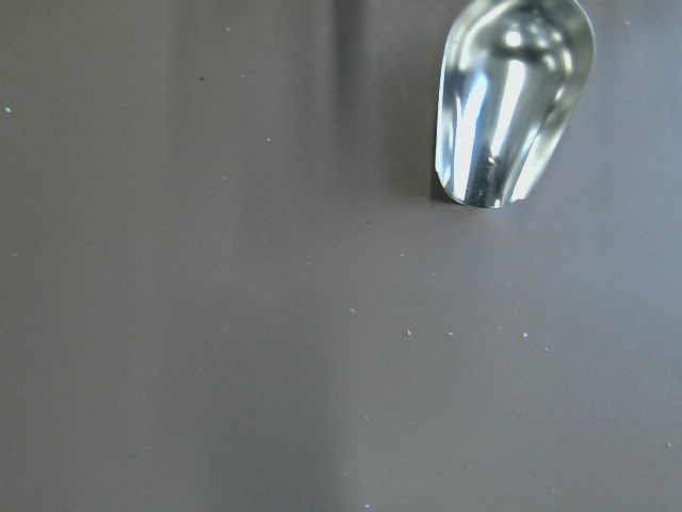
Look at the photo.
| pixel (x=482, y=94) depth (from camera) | 341mm |
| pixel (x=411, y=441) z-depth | 341mm |
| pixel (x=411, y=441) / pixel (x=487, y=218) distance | 166mm |
